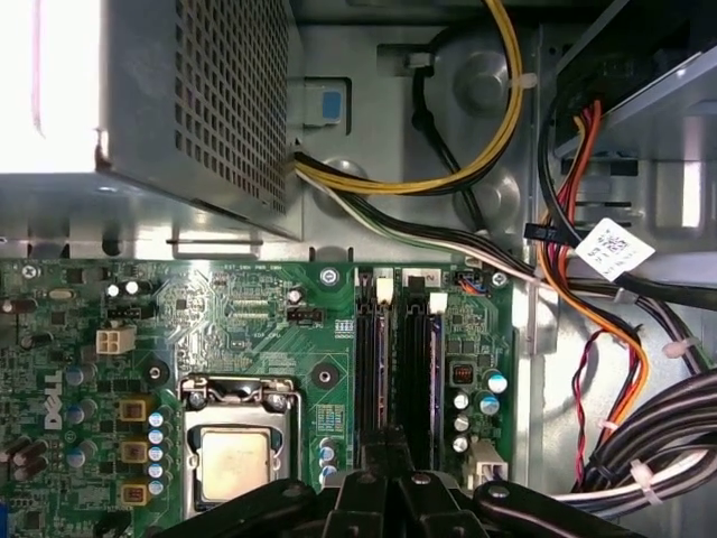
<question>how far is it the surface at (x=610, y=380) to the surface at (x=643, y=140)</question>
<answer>10.7 centimetres</answer>
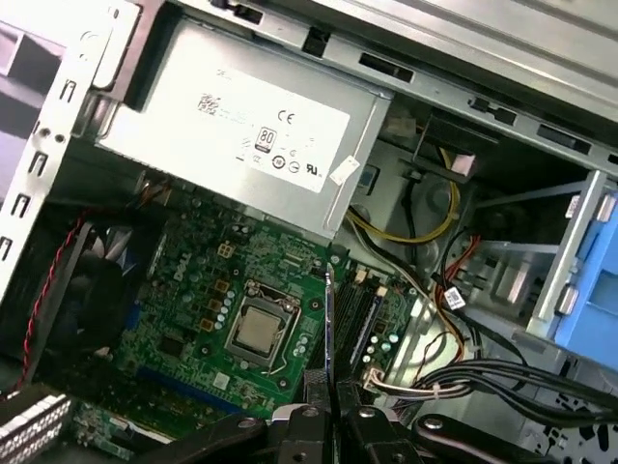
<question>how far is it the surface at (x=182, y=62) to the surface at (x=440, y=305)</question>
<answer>25.3 centimetres</answer>
